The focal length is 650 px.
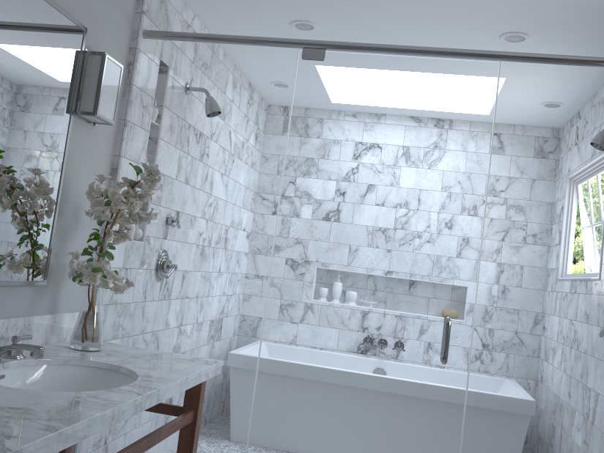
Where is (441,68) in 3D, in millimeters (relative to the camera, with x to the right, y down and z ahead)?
(1501, -1699, 6964)

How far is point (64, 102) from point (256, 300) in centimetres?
473

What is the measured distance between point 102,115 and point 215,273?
4.03 meters

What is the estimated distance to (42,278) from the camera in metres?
2.35

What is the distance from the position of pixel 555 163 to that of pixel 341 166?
243 centimetres

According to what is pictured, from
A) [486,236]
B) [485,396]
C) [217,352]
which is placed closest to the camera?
[485,396]

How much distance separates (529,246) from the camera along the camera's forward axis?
6.93 m

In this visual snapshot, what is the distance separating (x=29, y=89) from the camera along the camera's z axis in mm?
2129

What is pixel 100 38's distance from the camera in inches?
102

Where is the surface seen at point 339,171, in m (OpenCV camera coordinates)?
(0.42, -0.63, 7.45)

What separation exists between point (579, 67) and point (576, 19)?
13.9 feet

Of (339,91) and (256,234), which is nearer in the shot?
(256,234)

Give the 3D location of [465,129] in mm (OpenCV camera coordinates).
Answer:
(1914, -1136, 7595)

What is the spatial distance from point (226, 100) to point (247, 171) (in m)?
0.83

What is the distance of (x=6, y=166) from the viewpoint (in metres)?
2.06

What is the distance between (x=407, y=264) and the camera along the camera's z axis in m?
6.80

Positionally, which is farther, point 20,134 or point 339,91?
point 339,91

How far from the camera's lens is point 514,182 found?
7270 mm

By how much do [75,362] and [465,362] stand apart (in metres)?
4.86

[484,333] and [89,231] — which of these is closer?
[89,231]

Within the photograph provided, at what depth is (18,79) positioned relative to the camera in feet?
6.78

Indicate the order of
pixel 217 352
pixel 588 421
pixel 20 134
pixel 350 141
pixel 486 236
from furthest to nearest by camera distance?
pixel 350 141, pixel 486 236, pixel 217 352, pixel 588 421, pixel 20 134

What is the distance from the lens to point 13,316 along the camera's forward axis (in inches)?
88.4
